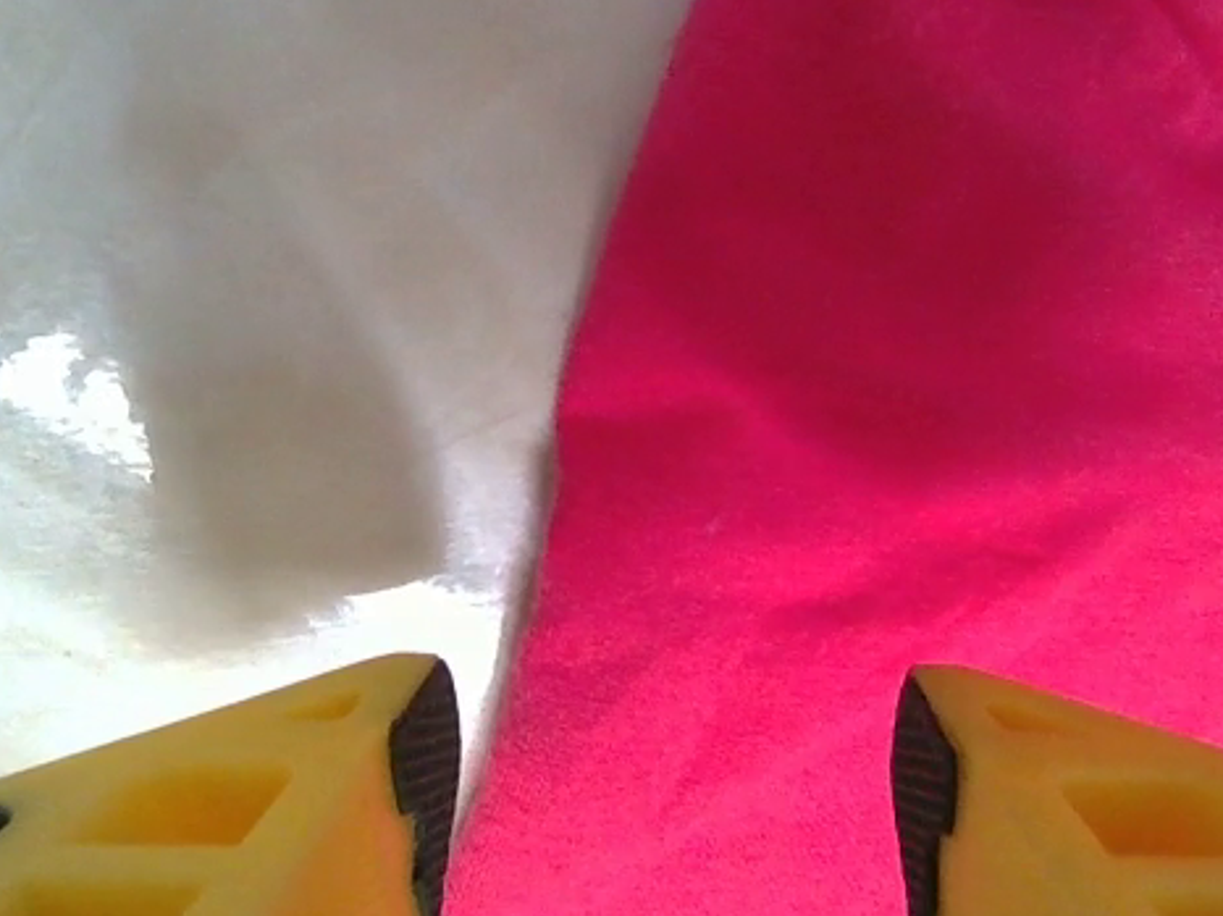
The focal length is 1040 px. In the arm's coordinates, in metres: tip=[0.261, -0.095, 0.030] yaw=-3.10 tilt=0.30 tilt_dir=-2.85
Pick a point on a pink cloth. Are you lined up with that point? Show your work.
Pink cloth: pixel (1056, 324)
Going straight down, the gripper lands at: (621, 580)
Offset right in the picture ≈ 0.049 m
Offset up in the picture ≈ 0.025 m
Picture right, in the arm's axes = (cos(yaw), sin(yaw)) = (cos(-3.10), sin(-3.10)) = (-0.999, -0.042)
Picture up, in the arm's axes = (-sin(yaw), cos(yaw)) = (0.042, -0.999)
Move = offset right × picture right + offset up × picture up = 0.049 × (-0.999, -0.042) + 0.025 × (0.042, -0.999) = (-0.048, -0.027) m
Goal = tip + move = (0.261, -0.095) + (-0.048, -0.027) = (0.213, -0.122) m
Length of the move = √((-0.048)² + (-0.027)²) = 0.055 m
Lined up (within 0.02 m)? 0.055 ≥ 0.02, so no
